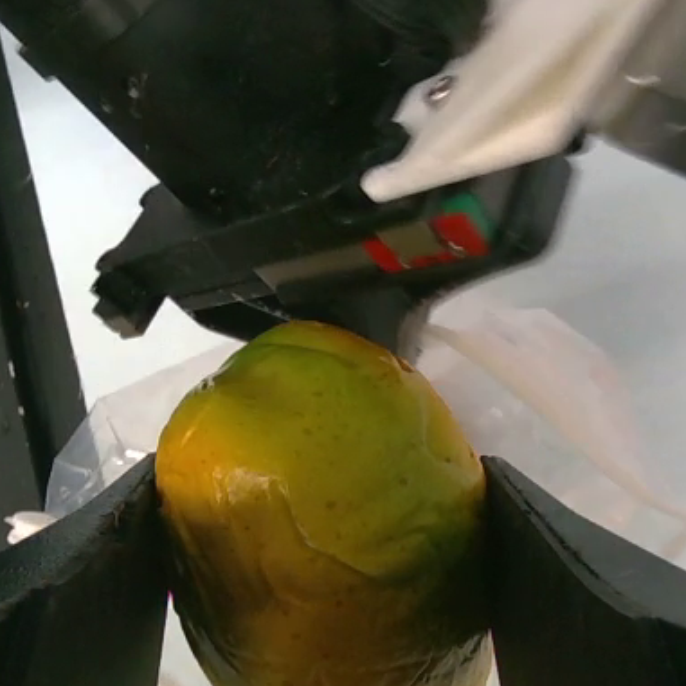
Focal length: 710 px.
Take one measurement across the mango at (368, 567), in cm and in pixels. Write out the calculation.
True span ~ 5.7 cm
Edge pixels: (171, 578), (482, 562)
Span in pixels = sqrt((482 - 171)**2 + (578 - 562)**2) = 311 px
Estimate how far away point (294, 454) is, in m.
0.12
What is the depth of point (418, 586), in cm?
12.0
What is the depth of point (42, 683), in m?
0.08
